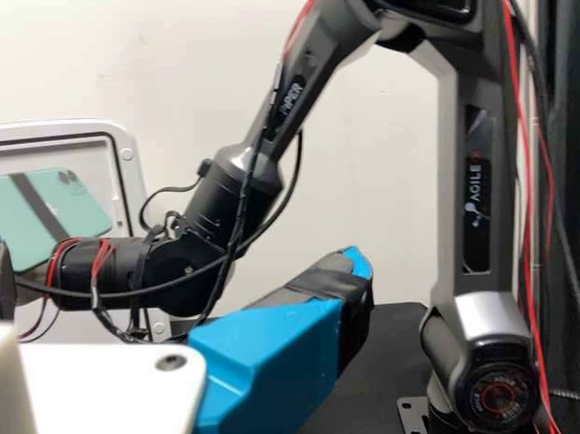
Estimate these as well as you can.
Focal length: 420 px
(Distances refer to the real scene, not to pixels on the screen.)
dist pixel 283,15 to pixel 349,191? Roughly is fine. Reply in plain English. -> Estimated: 12 inches.
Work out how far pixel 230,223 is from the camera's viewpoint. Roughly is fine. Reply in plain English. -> Approximately 12 inches.
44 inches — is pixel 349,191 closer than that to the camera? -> Yes.
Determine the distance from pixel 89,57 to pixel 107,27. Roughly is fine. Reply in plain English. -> Close to 2 inches.
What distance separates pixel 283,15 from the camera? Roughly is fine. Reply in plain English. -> Roughly 26 inches from the viewpoint.
